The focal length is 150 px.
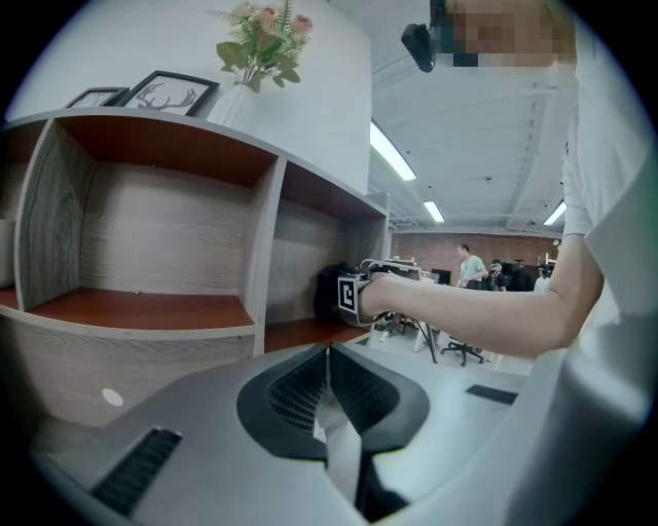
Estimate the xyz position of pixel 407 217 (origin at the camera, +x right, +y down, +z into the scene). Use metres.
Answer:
(2.389, -1.421, 4.344)

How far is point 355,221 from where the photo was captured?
0.40 m

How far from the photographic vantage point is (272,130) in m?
0.27

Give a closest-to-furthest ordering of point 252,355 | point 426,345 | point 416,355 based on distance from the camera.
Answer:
point 252,355 → point 416,355 → point 426,345

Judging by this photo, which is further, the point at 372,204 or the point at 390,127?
the point at 390,127

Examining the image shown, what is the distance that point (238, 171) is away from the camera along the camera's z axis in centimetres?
19.3

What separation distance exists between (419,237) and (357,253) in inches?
211.13

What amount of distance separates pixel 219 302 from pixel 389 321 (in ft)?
10.32

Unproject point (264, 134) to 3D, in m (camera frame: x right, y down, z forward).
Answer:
(-0.137, -0.274, 0.256)

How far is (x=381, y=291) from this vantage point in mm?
218

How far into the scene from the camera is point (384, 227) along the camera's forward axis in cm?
34.2

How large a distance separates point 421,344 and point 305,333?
9.281 feet

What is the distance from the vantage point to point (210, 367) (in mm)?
230

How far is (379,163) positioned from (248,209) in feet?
9.41

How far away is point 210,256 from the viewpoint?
0.750ft

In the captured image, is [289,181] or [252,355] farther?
[289,181]

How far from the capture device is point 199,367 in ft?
0.71

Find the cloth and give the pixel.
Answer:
(330, 292)
